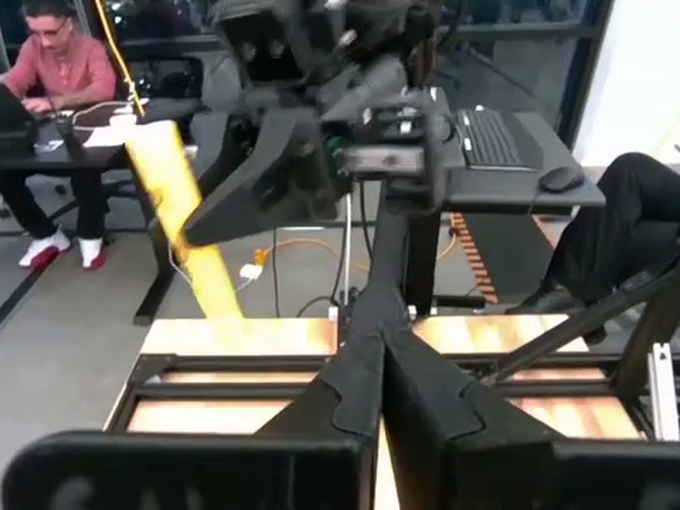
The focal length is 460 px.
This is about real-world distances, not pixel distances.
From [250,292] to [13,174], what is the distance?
4.233 ft

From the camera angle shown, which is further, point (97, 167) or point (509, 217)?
point (509, 217)

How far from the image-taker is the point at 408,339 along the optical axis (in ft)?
0.301

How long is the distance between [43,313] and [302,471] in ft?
8.140

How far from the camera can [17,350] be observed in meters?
1.901

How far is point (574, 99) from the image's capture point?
314.3 cm

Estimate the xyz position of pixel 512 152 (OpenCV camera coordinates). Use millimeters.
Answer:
(439, -262, 1176)

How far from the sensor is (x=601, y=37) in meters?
2.885

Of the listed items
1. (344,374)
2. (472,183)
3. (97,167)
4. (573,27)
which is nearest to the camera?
(344,374)

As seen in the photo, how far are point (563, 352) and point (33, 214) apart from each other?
253.8 cm

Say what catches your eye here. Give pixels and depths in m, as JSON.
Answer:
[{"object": "table", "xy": [60, 153], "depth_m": 1.647}]

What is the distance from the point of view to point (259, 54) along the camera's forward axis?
24.0cm

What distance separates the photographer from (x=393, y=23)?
0.285 meters

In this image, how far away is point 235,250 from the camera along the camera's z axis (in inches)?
94.67

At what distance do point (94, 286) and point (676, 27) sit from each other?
330.6 cm

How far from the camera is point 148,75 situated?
3.109 metres

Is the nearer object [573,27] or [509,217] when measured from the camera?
[509,217]

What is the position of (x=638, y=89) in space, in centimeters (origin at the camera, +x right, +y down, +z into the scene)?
(175.3, -97.0, 270.9)
